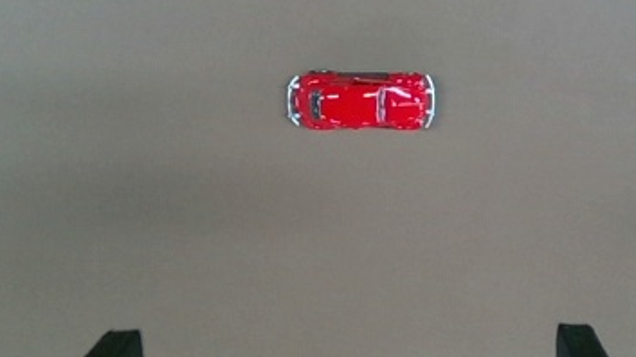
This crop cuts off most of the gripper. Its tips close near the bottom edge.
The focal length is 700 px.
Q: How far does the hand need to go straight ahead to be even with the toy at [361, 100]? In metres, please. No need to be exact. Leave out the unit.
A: 0.38
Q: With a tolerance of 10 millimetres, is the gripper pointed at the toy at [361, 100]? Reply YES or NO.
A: NO
